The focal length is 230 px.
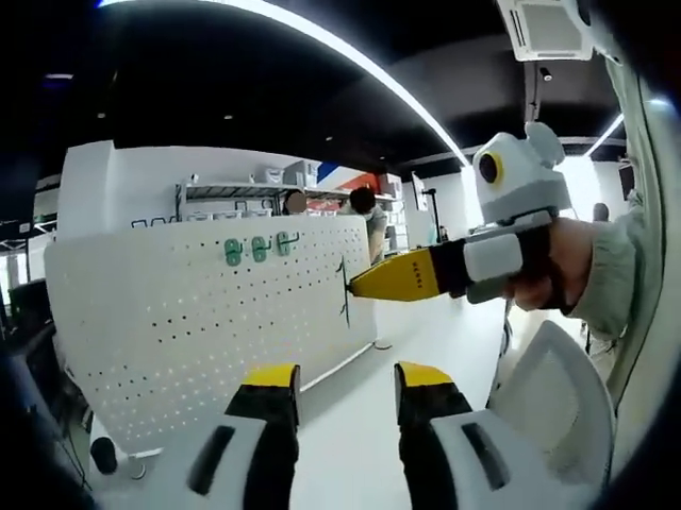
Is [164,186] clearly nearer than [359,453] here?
No

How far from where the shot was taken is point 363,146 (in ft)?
12.236

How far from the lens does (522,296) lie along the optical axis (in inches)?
5.05

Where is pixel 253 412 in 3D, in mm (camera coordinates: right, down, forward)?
(-33, 56, 63)

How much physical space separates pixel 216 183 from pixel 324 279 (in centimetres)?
221.4

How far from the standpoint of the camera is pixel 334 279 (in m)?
0.513

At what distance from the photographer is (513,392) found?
0.819 ft

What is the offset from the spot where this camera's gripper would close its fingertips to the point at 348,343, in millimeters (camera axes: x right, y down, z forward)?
(13, 163, 422)

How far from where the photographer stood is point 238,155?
2.698 m

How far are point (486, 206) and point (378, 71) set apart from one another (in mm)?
2166

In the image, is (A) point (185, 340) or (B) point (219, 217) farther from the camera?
(B) point (219, 217)

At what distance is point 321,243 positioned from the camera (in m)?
0.486

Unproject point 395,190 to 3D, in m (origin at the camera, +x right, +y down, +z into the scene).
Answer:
(1.161, -1.585, 4.905)

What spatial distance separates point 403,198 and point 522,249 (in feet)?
18.756

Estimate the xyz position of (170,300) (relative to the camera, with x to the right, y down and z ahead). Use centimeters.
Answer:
(-25.3, 5.9, 25.3)

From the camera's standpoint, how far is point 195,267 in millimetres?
286

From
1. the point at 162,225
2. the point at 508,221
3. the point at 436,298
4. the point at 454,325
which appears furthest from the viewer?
the point at 436,298

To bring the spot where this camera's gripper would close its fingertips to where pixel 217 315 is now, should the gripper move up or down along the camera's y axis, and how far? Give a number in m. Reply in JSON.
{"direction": "down", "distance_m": 0.037}

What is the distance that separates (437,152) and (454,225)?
1794 mm

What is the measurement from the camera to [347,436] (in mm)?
287

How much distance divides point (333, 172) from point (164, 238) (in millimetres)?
4414

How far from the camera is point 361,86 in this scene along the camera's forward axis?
2091 millimetres

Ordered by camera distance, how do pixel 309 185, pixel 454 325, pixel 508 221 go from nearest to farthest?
pixel 508 221 → pixel 454 325 → pixel 309 185

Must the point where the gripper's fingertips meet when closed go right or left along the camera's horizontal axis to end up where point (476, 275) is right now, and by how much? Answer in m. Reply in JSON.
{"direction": "right", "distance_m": 0.070}

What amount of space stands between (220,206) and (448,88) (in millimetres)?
3365

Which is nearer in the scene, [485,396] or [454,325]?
[485,396]

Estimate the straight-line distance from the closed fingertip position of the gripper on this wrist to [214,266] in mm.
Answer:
277
